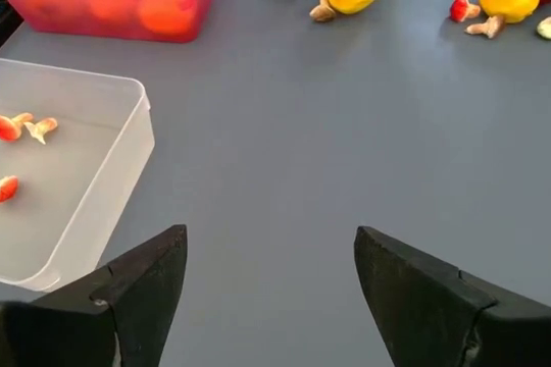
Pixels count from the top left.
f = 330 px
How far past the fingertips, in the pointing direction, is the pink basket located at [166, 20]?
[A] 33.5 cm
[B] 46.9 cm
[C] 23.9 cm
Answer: A
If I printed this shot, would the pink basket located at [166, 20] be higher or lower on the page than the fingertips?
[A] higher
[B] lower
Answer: A
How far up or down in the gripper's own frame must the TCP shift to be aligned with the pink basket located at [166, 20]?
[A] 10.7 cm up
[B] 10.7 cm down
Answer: A
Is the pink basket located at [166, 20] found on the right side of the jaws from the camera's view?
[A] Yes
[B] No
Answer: B
